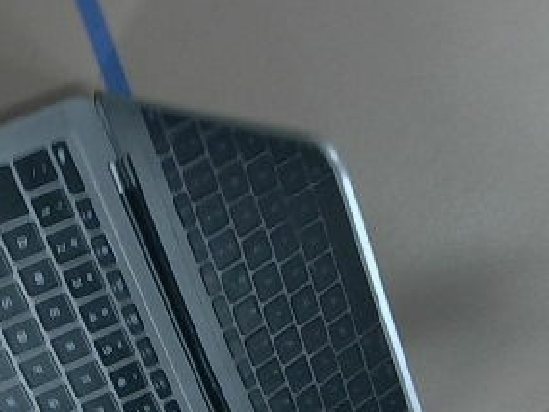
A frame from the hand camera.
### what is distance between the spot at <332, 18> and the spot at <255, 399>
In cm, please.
In the real scene, the spot at <332, 18> and the spot at <255, 399> are separated by 18.2 cm, point to point.

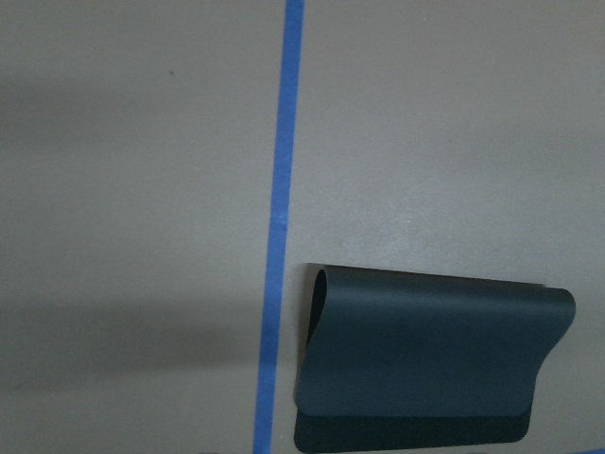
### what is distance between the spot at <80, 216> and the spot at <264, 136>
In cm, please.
In the real scene, the spot at <80, 216> and the spot at <264, 136> are separated by 10.3 cm, point to point.

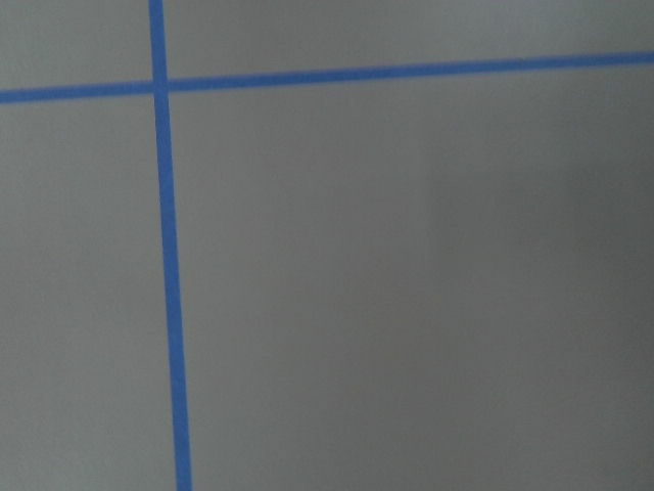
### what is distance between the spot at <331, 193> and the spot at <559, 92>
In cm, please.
In the real scene, the spot at <331, 193> and the spot at <559, 92> are separated by 19.1 cm, point to point.

